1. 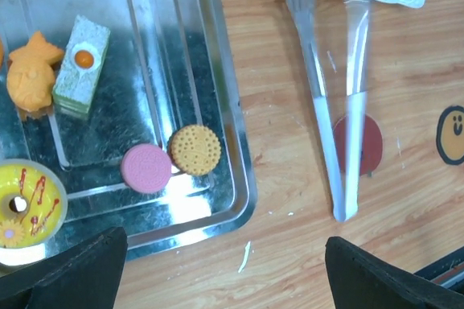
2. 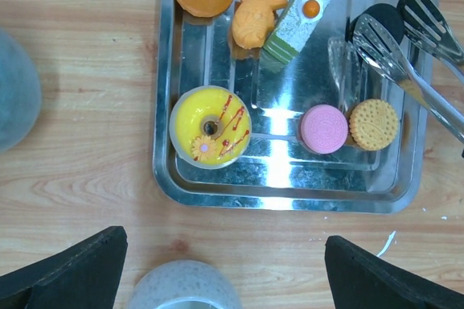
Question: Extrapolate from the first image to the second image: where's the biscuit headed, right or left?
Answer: Right

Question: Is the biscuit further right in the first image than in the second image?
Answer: No

